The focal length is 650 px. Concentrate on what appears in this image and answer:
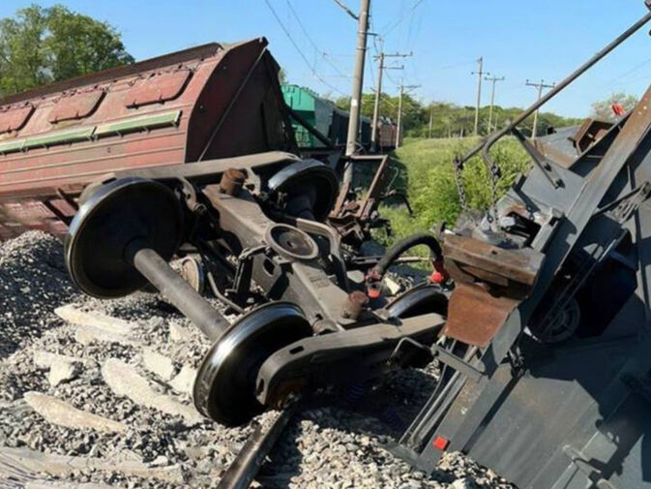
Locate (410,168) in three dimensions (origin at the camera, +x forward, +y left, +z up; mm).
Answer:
(39136, -5121, 4595)

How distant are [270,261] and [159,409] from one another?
3.85 ft

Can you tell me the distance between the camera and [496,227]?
271 centimetres

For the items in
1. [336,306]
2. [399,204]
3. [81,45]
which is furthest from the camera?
[81,45]

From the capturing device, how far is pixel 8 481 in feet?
10.7

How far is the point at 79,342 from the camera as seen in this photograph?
17.9ft

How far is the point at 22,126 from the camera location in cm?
931

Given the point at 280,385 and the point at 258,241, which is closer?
the point at 280,385

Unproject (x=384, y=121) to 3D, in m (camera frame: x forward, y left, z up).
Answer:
(30.97, -2.81, 5.84)

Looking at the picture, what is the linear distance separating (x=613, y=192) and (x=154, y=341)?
361cm

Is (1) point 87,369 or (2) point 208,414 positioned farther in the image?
(1) point 87,369

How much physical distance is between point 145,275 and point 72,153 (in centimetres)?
456

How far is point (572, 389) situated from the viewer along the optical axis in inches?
120

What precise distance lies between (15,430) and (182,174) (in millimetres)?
2077

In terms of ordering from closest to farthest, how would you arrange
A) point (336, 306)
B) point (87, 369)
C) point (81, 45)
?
1. point (336, 306)
2. point (87, 369)
3. point (81, 45)

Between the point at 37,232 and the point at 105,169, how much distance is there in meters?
1.94

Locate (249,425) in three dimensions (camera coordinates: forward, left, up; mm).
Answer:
(3970, 464, -1100)

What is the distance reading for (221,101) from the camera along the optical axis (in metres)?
7.49

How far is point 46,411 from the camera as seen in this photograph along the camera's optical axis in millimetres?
4053

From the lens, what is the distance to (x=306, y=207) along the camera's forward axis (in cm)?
582

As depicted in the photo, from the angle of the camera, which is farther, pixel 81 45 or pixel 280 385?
pixel 81 45

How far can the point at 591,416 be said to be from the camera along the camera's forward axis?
9.71 ft

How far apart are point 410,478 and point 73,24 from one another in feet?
139
